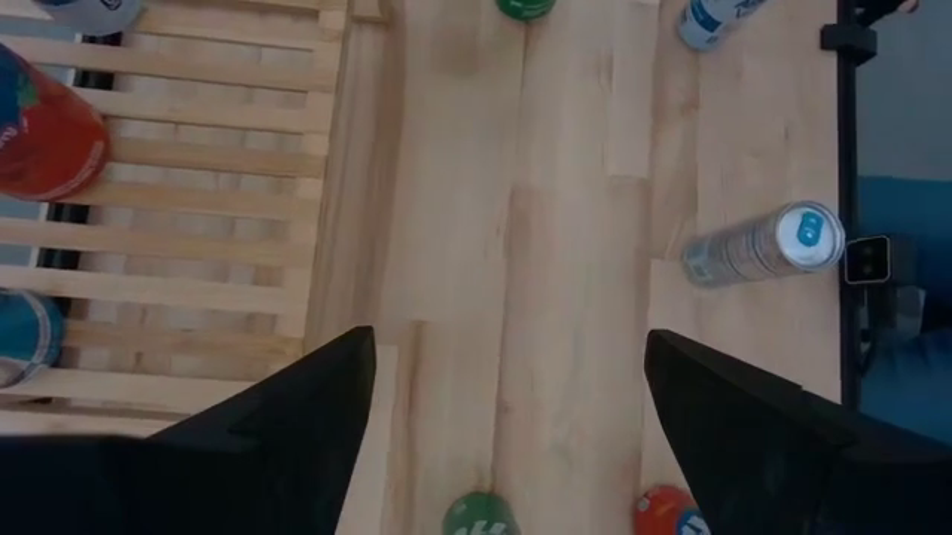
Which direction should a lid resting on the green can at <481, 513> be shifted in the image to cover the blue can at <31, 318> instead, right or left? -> Left
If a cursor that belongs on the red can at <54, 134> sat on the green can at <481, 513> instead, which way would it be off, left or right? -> Right
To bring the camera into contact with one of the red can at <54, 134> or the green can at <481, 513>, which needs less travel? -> The red can
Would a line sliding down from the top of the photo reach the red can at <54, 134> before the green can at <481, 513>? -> Yes
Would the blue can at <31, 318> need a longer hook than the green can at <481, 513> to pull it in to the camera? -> No
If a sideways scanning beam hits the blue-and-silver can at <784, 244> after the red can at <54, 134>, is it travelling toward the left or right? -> Right
